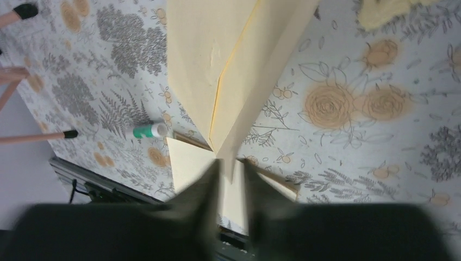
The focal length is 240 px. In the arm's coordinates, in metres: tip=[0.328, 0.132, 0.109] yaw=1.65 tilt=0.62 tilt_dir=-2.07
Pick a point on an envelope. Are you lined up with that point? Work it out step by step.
Envelope: at (228, 54)
Spot straight below the gripper: (287, 103)
Offset right in the picture ≈ -0.059 m
Offset up in the picture ≈ 0.041 m
Picture right, in the arm's axes = (cos(yaw), sin(yaw)) = (cos(1.65), sin(1.65)) = (-0.079, 0.997)
Picture up, in the arm's axes = (-sin(yaw), cos(yaw)) = (-0.997, -0.079)
Move = offset right × picture right + offset up × picture up = -0.059 × (-0.079, 0.997) + 0.041 × (-0.997, -0.079) = (-0.036, -0.062) m
New position = tip + move = (0.328, 0.132) + (-0.036, -0.062) = (0.292, 0.070) m
Length of the move = √((-0.036)² + (-0.062)²) = 0.072 m
Lined up (within 0.02 m)? 0.072 ≥ 0.02, so no
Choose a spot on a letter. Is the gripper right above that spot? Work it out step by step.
Letter: at (188, 157)
Spot straight below the gripper: (287, 103)
Offset right in the picture ≈ -0.139 m
Offset up in the picture ≈ -0.119 m
Picture right, in the arm's axes = (cos(yaw), sin(yaw)) = (cos(1.65), sin(1.65)) = (-0.079, 0.997)
Picture up, in the arm's axes = (-sin(yaw), cos(yaw)) = (-0.997, -0.079)
Move = offset right × picture right + offset up × picture up = -0.139 × (-0.079, 0.997) + (-0.119) × (-0.997, -0.079) = (0.130, -0.129) m
New position = tip + move = (0.328, 0.132) + (0.130, -0.129) = (0.458, 0.003) m
Length of the move = √(0.130² + (-0.129)²) = 0.183 m
Lined up (within 0.02 m)? 0.183 ≥ 0.02, so no
